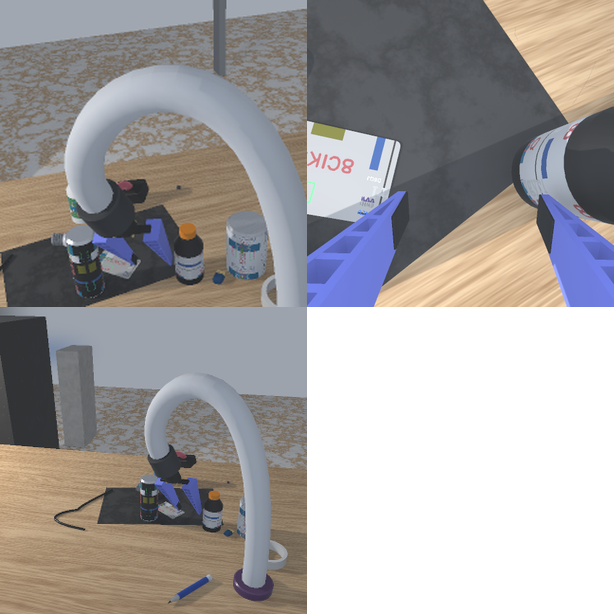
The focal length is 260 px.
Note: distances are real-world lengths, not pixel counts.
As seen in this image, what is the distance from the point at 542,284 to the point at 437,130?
0.13m

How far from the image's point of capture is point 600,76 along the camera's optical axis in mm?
204

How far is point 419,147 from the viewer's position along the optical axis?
17.4 cm

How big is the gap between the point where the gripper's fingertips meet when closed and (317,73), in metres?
0.13

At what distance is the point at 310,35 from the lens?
0.17 m

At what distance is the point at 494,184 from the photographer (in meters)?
0.18

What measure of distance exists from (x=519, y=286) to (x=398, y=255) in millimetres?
83

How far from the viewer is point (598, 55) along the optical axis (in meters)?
0.21

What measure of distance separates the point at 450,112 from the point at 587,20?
138 mm

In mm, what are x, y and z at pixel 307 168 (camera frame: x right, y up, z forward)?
(-91, -9, 161)

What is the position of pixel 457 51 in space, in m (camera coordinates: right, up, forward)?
(-0.002, 0.072, 0.186)

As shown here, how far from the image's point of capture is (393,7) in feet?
0.60

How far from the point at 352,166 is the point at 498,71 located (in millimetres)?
119

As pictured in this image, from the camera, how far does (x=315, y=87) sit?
6.60 inches

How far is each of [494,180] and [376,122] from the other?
87 millimetres

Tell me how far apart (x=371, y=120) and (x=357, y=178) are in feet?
0.12

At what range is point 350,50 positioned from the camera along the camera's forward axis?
174 millimetres

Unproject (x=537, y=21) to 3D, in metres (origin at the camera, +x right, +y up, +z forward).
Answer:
(0.060, 0.102, 0.200)

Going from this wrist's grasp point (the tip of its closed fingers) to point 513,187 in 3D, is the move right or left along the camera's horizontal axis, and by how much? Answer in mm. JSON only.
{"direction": "right", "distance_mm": 31}

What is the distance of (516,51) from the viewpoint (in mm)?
194
